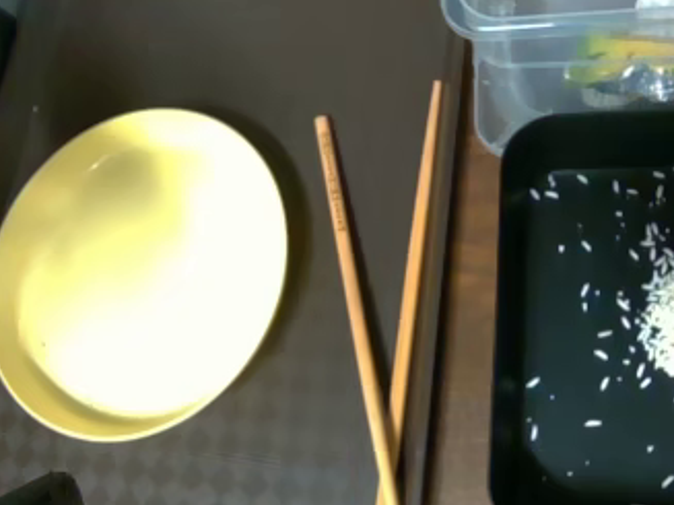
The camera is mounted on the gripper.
what is distance of the point at (x=244, y=229) to the camera
A: 38 cm
B: 23 cm
C: 14 cm
D: 8 cm
Answer:
A: 38 cm
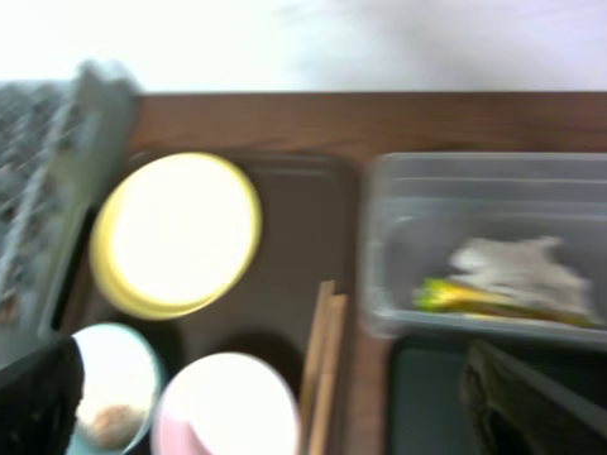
what is distance of the point at (x=167, y=149) to the camera
A: 49 cm
B: 82 cm
Answer:
A: 49 cm
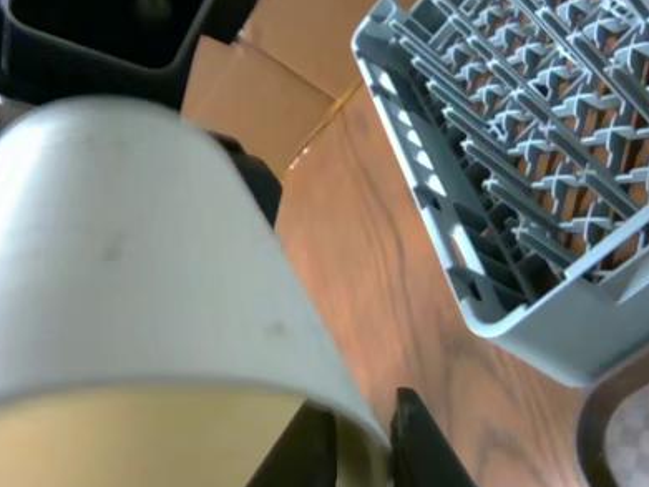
what is distance of the point at (x=342, y=52) to the camera
A: 80 cm
B: 133 cm
C: 222 cm
D: 48 cm
Answer:
A: 80 cm
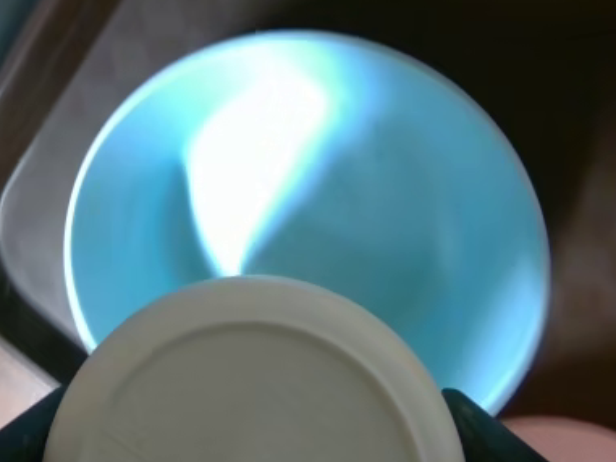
what is distance of the point at (x=332, y=78) to the camera
A: 4 cm
B: 15 cm
C: 8 cm
Answer:
B: 15 cm
